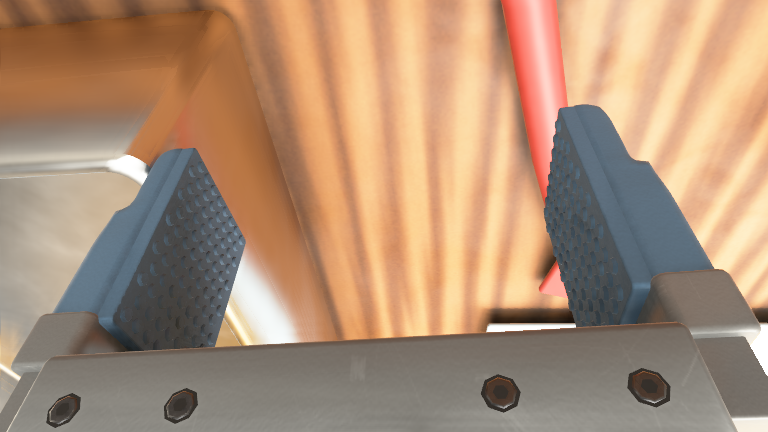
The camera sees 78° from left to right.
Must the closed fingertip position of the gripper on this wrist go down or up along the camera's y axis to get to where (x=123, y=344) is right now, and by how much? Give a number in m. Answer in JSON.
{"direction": "down", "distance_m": 0.034}

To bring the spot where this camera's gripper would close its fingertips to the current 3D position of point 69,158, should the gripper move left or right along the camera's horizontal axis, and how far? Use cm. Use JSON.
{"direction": "left", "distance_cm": 7.7}

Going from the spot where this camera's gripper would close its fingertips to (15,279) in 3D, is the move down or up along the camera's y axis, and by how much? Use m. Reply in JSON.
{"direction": "down", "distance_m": 0.048}

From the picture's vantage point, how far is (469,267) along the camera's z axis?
0.29 meters

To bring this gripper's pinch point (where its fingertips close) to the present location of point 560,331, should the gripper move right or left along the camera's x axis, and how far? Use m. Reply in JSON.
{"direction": "right", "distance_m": 0.025}

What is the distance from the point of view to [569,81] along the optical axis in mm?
197

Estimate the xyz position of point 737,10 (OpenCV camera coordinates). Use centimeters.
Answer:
(13.0, -7.6, 17.5)

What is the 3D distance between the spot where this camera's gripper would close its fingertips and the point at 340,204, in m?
0.12

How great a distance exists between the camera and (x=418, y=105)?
0.21m

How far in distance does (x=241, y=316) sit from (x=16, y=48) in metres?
0.12

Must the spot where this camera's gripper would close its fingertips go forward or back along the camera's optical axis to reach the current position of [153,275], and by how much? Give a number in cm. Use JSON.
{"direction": "back", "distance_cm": 3.1}

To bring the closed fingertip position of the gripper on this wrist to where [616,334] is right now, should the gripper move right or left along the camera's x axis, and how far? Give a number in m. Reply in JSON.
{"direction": "right", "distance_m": 0.032}

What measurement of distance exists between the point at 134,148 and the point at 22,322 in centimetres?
29.9

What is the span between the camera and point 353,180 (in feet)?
0.79

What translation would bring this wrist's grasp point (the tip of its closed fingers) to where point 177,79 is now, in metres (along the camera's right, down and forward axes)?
(-0.061, -0.032, 0.011)

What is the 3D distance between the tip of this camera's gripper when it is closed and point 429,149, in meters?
0.10

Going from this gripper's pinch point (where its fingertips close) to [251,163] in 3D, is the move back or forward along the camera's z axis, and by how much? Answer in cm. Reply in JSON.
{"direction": "forward", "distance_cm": 5.9}

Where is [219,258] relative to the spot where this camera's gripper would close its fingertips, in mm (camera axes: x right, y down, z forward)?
(-44, 21, 0)

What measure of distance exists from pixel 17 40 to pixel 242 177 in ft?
0.31

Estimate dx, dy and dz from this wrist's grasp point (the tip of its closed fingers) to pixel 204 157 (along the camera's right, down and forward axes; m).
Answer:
(-0.055, -0.009, 0.018)
